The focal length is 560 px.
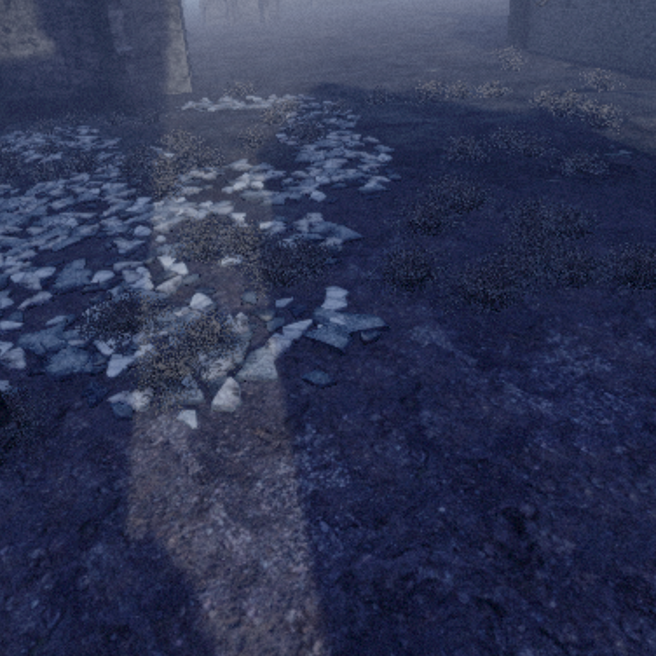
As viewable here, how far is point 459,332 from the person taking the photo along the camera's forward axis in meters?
7.23

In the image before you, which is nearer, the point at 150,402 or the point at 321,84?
the point at 150,402

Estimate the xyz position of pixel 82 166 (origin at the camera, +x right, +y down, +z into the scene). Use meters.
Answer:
(-6.52, -4.30, 13.83)

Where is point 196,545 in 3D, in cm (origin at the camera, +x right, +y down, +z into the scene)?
(-112, 177, 484)

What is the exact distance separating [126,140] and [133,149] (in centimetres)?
264

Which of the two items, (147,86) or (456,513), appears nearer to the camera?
(456,513)

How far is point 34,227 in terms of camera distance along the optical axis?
1056cm

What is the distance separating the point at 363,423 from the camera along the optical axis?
19.6 feet

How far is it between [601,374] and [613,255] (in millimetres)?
2303

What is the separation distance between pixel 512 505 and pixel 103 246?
7.88 meters

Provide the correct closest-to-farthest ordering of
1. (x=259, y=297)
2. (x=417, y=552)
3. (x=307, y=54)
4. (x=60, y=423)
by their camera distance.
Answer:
(x=417, y=552), (x=60, y=423), (x=259, y=297), (x=307, y=54)

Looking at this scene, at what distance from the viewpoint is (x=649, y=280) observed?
8001 mm

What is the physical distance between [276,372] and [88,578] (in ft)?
9.21

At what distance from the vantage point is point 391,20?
45.9m

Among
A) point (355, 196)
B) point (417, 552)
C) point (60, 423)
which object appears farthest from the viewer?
point (355, 196)

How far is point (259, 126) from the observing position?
55.2 feet

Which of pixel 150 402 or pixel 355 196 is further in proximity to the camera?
pixel 355 196

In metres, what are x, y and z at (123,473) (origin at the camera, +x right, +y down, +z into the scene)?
(-2.01, 1.38, 5.47)

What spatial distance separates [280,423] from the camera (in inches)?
236

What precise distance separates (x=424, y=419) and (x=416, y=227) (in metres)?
4.71

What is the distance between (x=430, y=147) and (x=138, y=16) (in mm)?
14747

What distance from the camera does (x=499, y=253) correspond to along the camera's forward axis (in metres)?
8.64

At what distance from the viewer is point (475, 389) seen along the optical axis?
6.34 meters
